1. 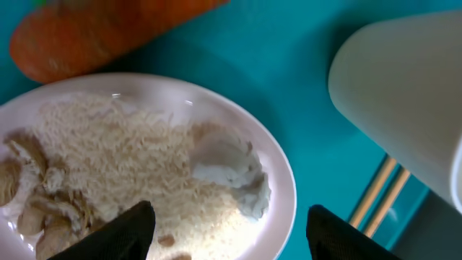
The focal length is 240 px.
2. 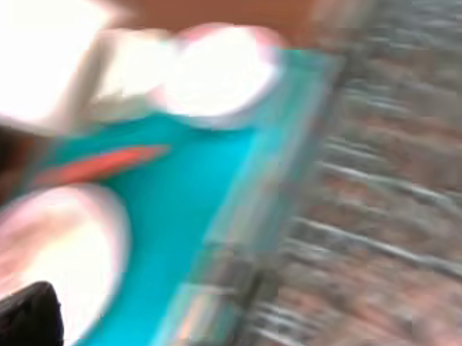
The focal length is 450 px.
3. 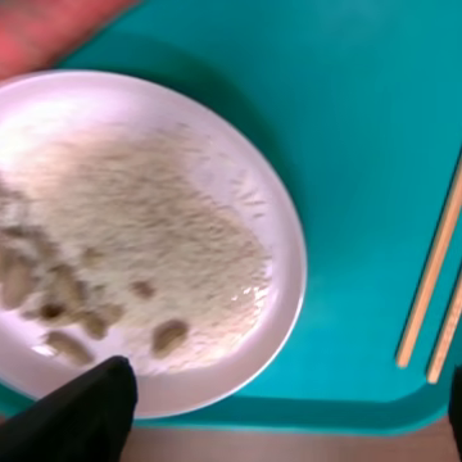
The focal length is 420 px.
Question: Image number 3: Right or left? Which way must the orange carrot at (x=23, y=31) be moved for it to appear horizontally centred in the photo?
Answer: right

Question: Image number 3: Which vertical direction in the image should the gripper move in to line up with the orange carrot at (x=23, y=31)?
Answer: up

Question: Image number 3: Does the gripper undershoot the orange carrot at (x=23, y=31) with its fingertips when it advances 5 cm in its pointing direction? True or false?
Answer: True.

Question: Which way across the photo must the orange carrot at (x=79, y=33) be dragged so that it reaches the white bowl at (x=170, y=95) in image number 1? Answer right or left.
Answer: right

